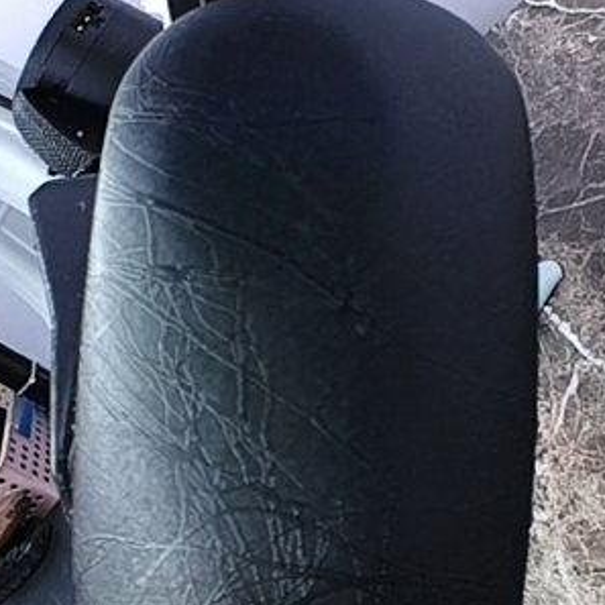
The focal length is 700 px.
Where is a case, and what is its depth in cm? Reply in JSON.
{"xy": [312, 363], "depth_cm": 7.8}
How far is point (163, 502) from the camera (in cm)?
7.8
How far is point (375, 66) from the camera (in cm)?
8.6
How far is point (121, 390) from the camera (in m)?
0.082
